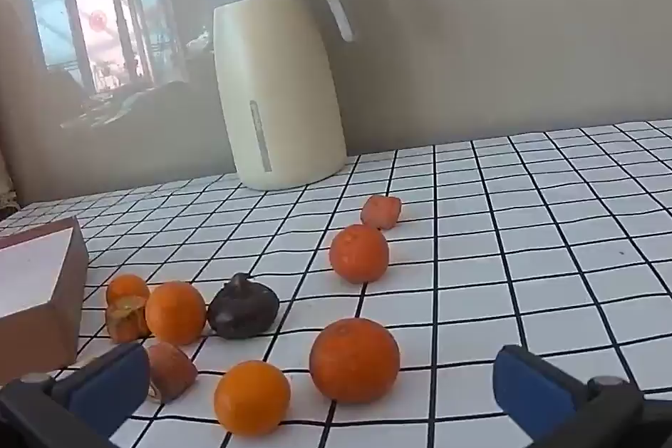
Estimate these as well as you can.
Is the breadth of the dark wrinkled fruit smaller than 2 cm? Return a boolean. False
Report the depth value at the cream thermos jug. 54.7 cm
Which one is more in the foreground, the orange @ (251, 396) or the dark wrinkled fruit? The orange
